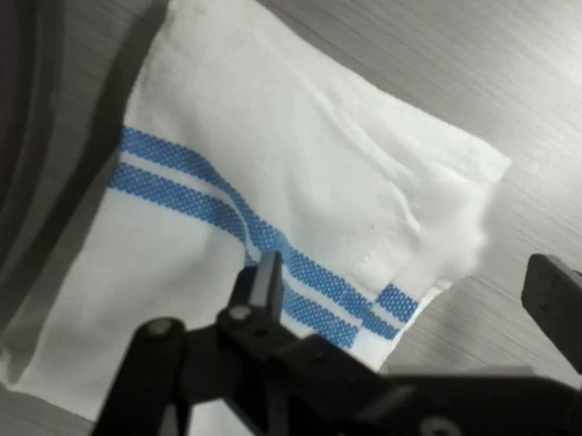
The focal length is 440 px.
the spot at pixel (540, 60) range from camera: 7.4 inches.
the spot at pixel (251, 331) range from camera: 4.2 inches.
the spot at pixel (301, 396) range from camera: 3.6 inches.
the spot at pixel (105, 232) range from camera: 7.0 inches.
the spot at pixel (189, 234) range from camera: 7.2 inches.
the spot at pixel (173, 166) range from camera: 7.0 inches.
